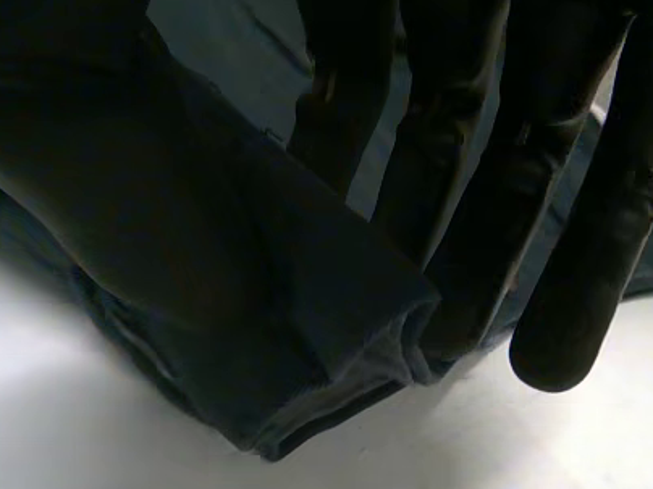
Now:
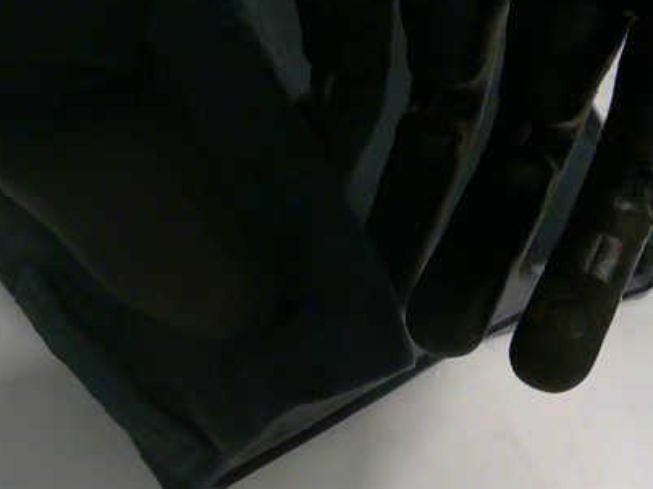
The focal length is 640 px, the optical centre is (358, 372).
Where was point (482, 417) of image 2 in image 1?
out of view
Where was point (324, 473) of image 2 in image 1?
out of view
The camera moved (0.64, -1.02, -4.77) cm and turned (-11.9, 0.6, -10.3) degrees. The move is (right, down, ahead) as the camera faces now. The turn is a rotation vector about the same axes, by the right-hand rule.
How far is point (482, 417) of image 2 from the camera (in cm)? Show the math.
Match in image 1: out of view, so can't triangulate
Depth by eye ≈ 24.1 cm
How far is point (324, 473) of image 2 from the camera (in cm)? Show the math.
Match in image 1: out of view, so can't triangulate
Depth by eye ≈ 19.5 cm
